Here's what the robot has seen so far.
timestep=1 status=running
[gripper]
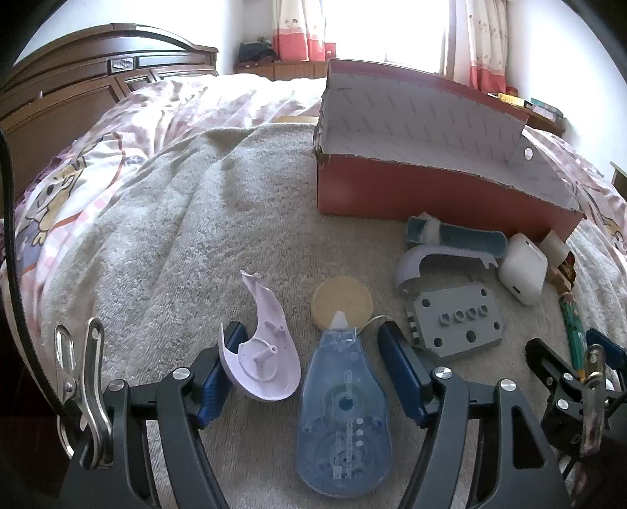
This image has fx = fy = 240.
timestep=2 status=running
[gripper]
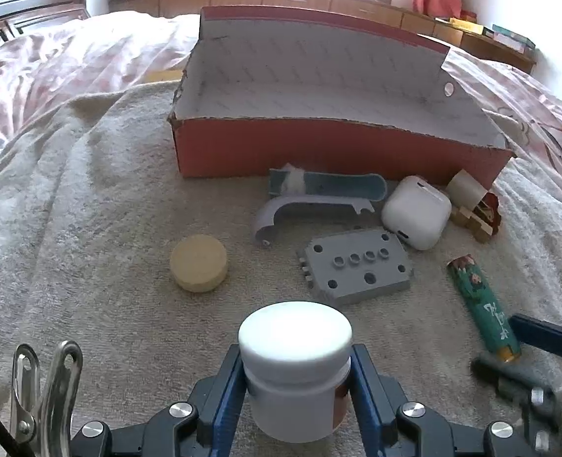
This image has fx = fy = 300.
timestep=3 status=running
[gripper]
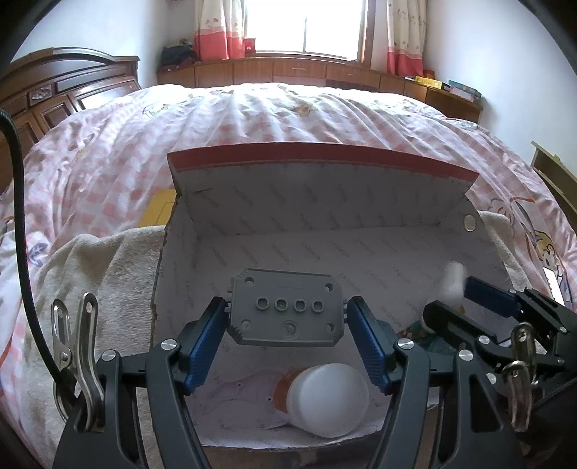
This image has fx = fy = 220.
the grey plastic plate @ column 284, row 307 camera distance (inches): 4.4
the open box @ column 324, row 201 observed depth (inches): 7.1
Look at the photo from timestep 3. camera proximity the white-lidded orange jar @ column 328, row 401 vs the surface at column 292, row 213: white-lidded orange jar @ column 328, row 401
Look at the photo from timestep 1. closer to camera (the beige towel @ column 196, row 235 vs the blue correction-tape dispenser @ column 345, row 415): blue correction-tape dispenser
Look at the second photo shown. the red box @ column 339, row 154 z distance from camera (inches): 7.8
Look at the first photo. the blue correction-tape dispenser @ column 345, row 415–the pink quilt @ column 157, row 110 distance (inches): 25.1
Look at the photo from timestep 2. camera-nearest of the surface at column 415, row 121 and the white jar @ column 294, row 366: white jar @ column 294, row 366
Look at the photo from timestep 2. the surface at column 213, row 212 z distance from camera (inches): 7.4
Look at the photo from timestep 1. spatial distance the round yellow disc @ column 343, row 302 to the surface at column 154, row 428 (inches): 4.6
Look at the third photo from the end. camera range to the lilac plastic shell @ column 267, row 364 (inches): 3.7
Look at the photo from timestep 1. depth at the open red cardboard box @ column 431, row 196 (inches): 5.5
